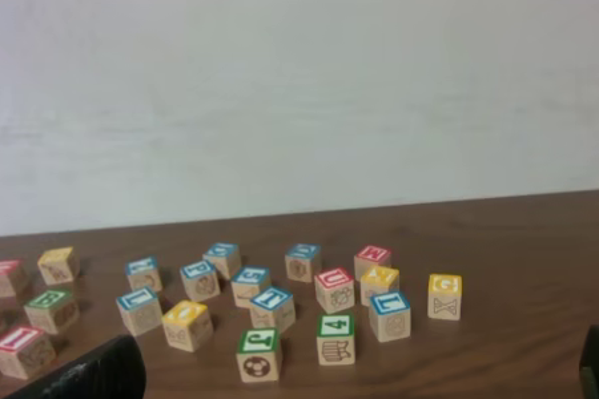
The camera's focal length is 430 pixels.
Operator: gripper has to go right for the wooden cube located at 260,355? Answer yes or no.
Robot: No
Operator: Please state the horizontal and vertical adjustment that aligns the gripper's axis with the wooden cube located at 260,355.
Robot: You'd move 74 millimetres left and 170 millimetres down.
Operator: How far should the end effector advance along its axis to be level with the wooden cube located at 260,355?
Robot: 190 millimetres ahead.
